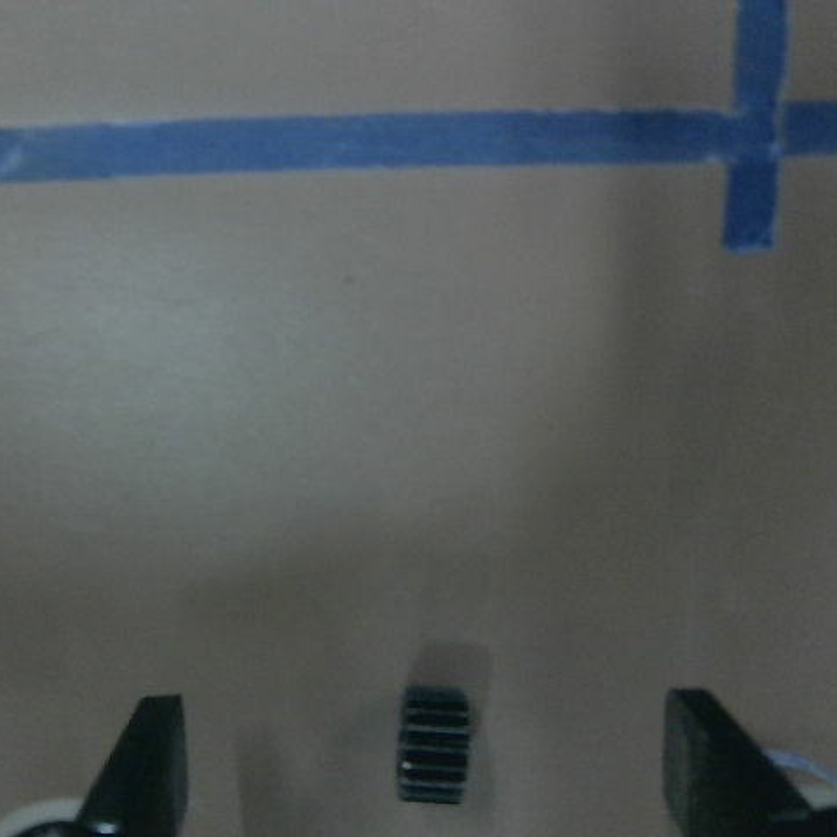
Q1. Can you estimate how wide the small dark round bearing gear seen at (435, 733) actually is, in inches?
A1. 0.6 in.

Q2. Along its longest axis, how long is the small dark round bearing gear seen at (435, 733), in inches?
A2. 0.9 in.

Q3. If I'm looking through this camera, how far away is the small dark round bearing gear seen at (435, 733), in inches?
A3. 6.7 in.

